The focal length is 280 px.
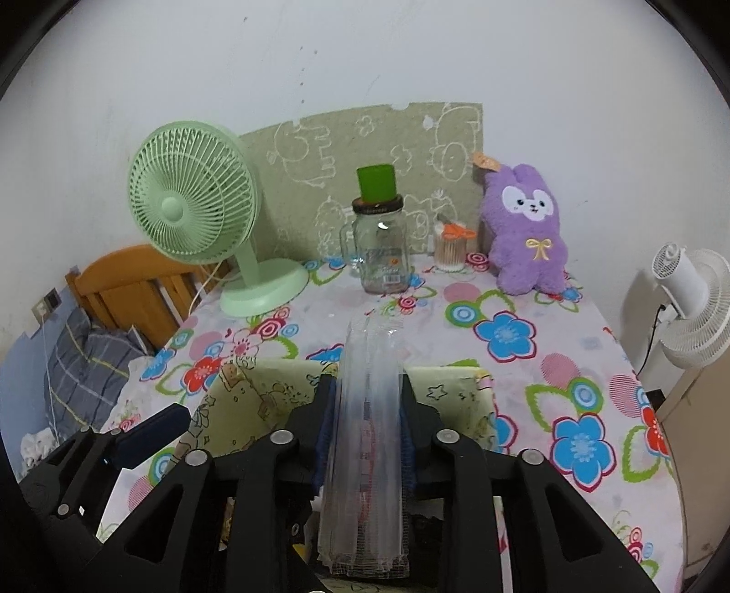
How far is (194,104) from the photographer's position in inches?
14.66

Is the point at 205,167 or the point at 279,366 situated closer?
the point at 279,366

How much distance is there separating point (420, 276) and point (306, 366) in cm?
31.1

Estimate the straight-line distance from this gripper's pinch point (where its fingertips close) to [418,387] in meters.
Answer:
0.063

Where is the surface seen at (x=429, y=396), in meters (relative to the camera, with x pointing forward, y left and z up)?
(0.183, -0.046, -0.057)

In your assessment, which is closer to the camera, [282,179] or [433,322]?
[433,322]

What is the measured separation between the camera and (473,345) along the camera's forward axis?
318 mm

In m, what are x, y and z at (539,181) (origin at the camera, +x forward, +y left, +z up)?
(0.365, -0.297, 0.219)

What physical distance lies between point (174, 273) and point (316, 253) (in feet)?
1.289

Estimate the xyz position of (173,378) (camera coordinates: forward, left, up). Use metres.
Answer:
(0.338, 0.279, -0.098)

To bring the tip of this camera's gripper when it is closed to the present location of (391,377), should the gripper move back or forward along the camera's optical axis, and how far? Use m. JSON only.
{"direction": "back", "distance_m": 0.025}

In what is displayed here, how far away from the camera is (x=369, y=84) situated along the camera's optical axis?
0.353m

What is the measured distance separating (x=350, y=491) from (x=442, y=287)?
0.381 metres

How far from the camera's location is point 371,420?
9.3 centimetres

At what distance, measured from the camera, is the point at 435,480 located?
65 millimetres

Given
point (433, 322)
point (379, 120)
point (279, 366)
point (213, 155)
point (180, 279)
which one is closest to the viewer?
point (279, 366)

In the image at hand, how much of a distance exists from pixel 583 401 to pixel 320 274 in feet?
1.509

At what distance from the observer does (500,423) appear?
0.755 ft

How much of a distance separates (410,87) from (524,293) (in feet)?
1.248

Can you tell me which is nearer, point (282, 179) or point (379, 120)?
point (379, 120)

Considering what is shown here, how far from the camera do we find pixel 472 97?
338 mm

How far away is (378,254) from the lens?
1.267ft

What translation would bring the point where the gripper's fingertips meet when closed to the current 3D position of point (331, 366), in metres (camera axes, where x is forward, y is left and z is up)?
(0.061, 0.022, 0.000)

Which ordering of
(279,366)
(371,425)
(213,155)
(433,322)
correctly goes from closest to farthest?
(371,425)
(279,366)
(213,155)
(433,322)

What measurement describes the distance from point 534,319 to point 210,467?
388 mm

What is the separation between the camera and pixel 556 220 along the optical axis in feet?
1.152

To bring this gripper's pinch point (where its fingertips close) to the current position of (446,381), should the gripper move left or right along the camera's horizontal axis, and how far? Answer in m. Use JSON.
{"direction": "right", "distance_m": 0.053}
